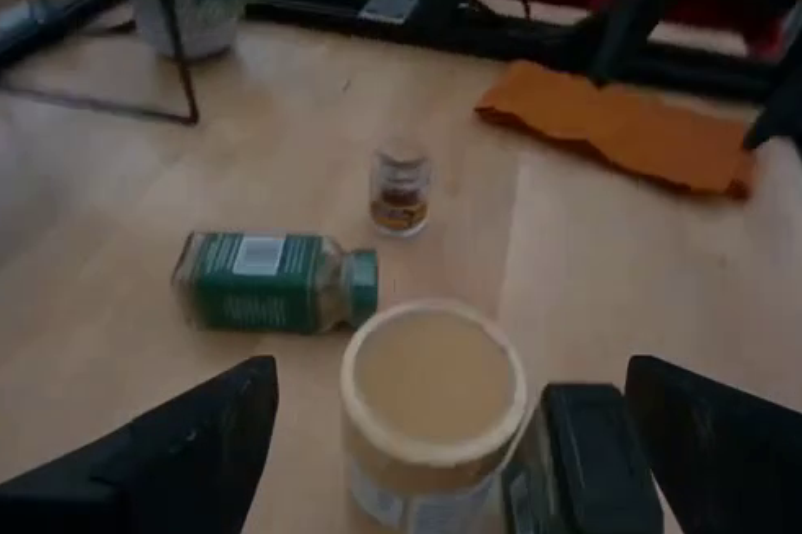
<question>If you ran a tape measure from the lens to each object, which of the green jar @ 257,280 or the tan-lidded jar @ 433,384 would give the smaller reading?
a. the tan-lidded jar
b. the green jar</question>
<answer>a.</answer>
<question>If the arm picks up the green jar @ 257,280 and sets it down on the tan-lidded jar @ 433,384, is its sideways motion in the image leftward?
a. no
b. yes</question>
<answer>a.</answer>
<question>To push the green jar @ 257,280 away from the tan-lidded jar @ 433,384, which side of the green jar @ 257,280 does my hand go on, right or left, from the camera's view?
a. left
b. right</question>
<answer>b.</answer>
